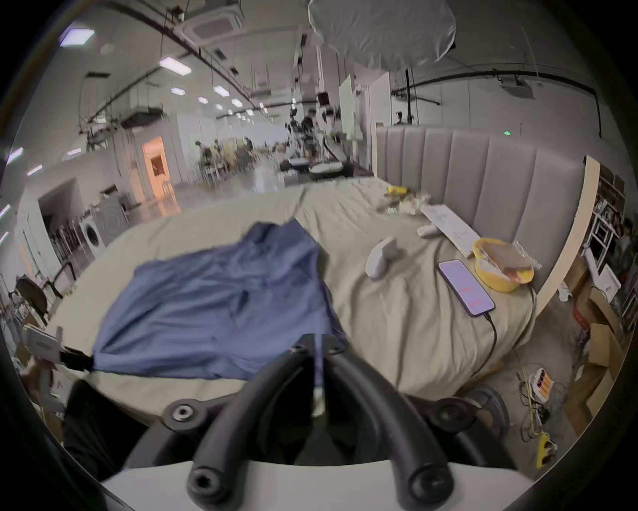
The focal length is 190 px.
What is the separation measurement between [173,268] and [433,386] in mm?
684

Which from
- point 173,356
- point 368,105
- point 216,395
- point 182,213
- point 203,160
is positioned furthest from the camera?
point 203,160

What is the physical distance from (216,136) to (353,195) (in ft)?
22.822

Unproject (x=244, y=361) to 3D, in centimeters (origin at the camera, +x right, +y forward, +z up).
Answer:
(-11.5, 24.6, -16.1)

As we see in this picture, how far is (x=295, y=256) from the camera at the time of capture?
1.482ft

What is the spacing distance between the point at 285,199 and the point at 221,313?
0.684 meters

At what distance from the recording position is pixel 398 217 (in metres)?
0.624

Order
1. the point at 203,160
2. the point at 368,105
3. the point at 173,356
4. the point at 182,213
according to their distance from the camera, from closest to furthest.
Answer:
the point at 173,356 < the point at 182,213 < the point at 368,105 < the point at 203,160

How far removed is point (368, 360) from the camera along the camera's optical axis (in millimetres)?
244

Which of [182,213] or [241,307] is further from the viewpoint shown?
[182,213]

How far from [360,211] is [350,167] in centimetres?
242.9

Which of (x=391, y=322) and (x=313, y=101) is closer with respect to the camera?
(x=391, y=322)

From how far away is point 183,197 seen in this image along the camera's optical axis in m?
4.008

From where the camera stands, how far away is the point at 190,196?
399.9 cm

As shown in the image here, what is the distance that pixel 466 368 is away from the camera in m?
0.210

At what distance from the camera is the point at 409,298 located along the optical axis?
33.1 cm

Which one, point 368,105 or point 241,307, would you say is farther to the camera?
point 368,105

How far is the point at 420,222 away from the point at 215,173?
5.982 meters

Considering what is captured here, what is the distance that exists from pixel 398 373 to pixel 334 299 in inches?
7.02

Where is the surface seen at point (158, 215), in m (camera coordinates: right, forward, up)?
(-3.678, 3.219, 0.921)

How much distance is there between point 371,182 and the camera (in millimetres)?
1031

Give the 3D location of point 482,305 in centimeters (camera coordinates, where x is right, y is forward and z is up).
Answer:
(33.1, 27.9, -10.1)

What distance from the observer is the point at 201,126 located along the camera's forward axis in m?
4.795
